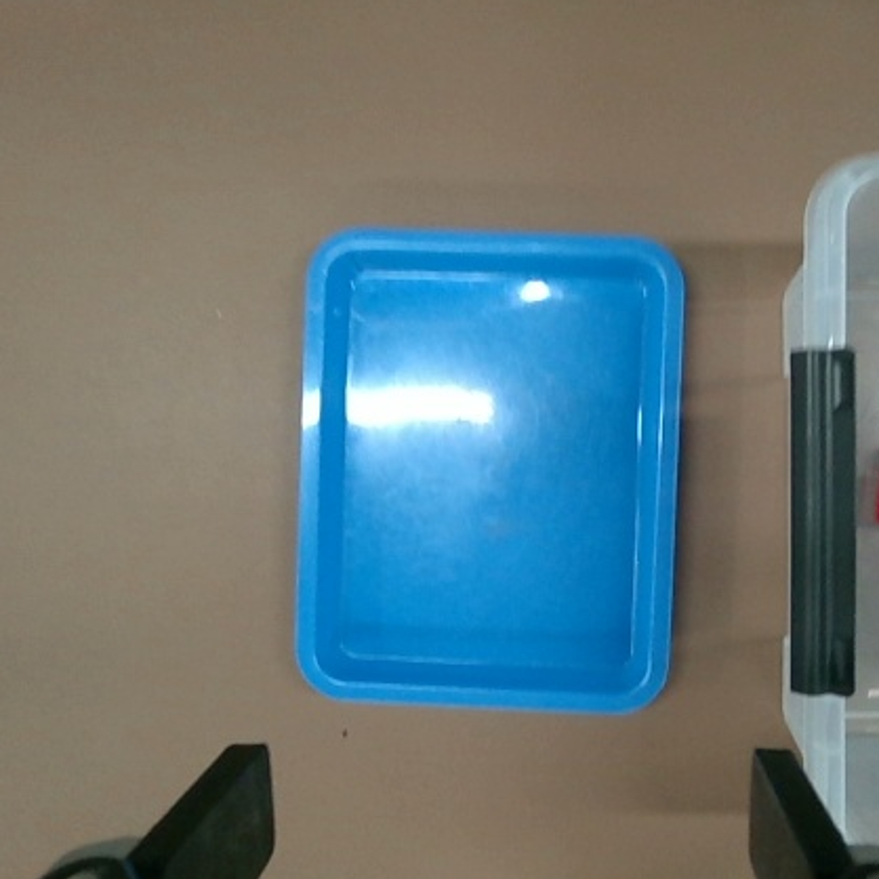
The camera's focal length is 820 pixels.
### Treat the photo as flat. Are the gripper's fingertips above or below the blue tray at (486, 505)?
below

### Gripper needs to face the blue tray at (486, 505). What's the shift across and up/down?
0.045 m left, 0.012 m up

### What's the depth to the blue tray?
0.597 m

